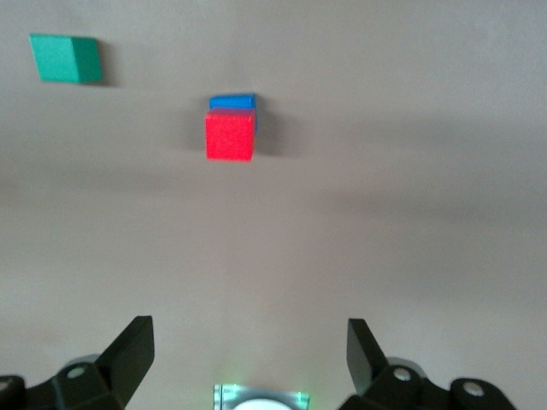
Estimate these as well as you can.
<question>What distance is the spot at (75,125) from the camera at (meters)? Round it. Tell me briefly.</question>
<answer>Maybe 0.45 metres.</answer>
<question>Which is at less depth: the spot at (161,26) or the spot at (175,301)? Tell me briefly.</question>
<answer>The spot at (161,26), it seems.</answer>
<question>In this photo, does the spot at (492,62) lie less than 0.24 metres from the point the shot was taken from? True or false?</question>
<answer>False</answer>
